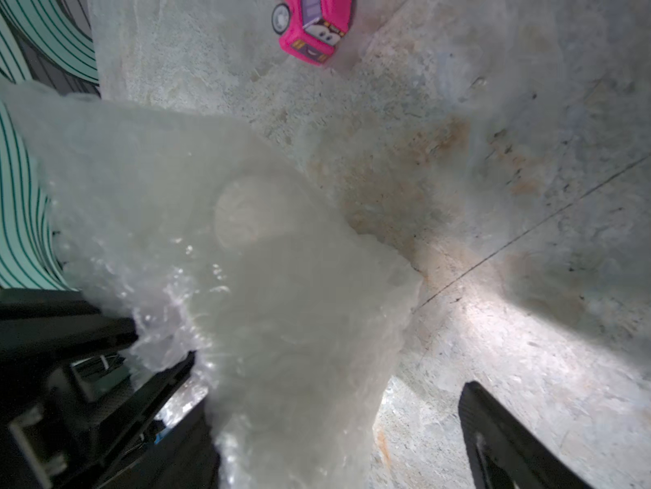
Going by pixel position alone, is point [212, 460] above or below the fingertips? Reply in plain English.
Point [212, 460] appears below the fingertips in the picture.
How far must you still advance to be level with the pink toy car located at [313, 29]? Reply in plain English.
In the pointing direction, the distance still to close between the jaws and the pink toy car located at [313, 29] is 0.084 m.
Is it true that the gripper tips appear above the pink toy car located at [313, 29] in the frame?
No.
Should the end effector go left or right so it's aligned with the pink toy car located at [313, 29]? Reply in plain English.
To bring the tool in line with the pink toy car located at [313, 29], nudge it left.
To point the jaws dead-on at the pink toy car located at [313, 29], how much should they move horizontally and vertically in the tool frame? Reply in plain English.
To center the pink toy car located at [313, 29] on the tool axis, the gripper moves 0.014 m left and 0.112 m up.
